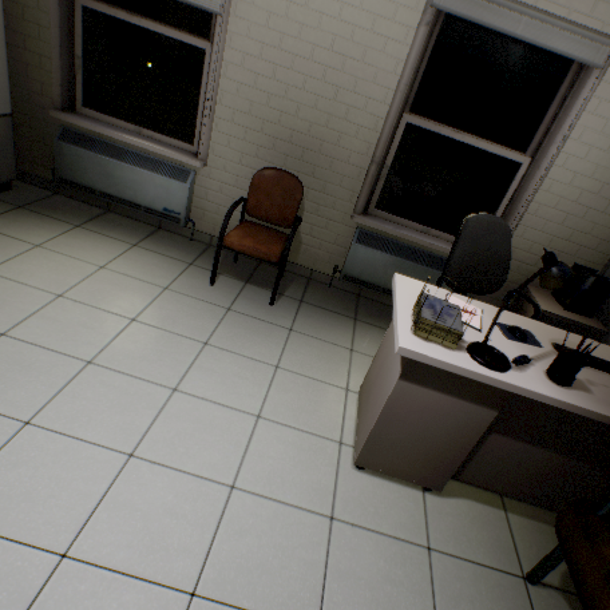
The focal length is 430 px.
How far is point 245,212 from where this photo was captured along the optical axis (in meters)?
3.68

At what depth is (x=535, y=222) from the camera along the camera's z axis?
11.9 ft

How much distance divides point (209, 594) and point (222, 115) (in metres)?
3.39

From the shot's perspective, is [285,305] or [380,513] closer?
[380,513]

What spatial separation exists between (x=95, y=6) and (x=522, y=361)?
4028mm

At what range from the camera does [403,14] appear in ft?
10.4

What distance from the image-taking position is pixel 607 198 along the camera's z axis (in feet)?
11.3

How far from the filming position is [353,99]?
11.3 ft

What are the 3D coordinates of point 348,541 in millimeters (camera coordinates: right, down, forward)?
(203, 1102, 1909)

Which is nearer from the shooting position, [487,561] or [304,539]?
[304,539]

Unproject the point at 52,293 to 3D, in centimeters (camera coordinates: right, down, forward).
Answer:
(-166, -6, 289)

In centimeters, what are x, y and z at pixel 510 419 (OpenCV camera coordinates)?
(100, 56, 200)

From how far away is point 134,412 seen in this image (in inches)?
87.5

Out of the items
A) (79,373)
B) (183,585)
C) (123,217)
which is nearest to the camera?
(183,585)

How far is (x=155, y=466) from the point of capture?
6.51 ft

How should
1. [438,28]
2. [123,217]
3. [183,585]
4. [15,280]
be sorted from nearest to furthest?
[183,585], [15,280], [438,28], [123,217]

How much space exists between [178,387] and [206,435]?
0.39 meters

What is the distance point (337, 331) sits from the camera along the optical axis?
3496 millimetres

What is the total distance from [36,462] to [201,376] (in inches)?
37.4

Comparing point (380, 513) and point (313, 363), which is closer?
point (380, 513)

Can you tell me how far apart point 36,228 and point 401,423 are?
3244mm

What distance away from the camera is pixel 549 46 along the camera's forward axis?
306cm

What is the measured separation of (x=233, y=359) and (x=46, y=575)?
153cm
